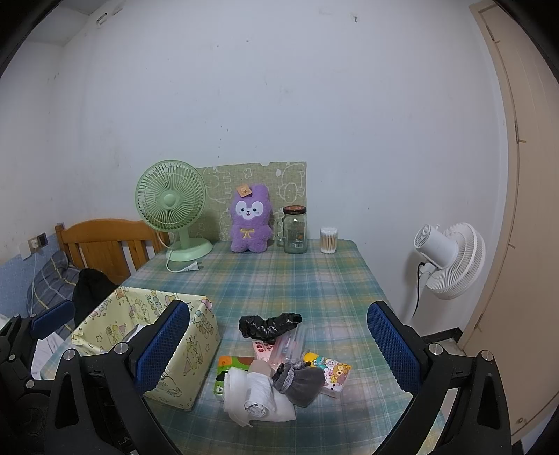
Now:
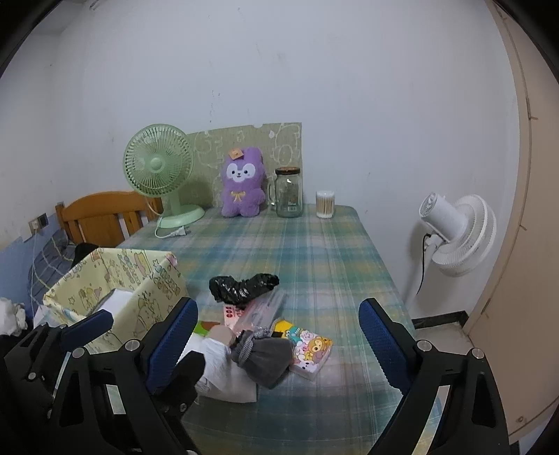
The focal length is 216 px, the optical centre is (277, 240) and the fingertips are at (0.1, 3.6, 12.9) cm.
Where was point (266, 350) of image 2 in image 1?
[305, 378]
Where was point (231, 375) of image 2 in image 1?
[275, 400]
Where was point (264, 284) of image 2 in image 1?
[291, 322]
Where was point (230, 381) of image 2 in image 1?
[276, 405]
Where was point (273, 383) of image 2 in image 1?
[308, 403]
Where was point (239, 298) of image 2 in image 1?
[268, 335]
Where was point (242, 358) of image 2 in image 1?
[285, 386]
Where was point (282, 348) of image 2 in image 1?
[317, 375]
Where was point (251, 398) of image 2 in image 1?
[292, 417]
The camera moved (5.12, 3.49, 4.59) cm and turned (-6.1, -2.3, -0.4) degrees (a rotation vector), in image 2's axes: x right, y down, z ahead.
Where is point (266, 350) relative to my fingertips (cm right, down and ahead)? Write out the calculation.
Same point in image 1: (305, 378)
Lens distortion: too large to triangulate
Depth by eye ≈ 18.6 cm
Right of the camera ≈ -1.1 cm
Down from the camera ≈ 10.4 cm
Offset = (right, down, depth) - fingertips = (-1.1, 10.4, 18.6) - (0.1, 3.6, 12.9) = (-1.2, 6.8, 5.7) cm
Between the fingers? no
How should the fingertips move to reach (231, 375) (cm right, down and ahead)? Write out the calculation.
Same point in image 1: (275, 400)
Lens distortion: too large to triangulate
Depth by eye ≈ 18.3 cm
Right of the camera ≈ -4.7 cm
Down from the camera ≈ 13.5 cm
Offset = (right, down, depth) - fingertips = (-4.7, 13.5, 18.3) - (0.1, 3.6, 12.9) = (-4.8, 9.9, 5.4) cm
Between the fingers? no
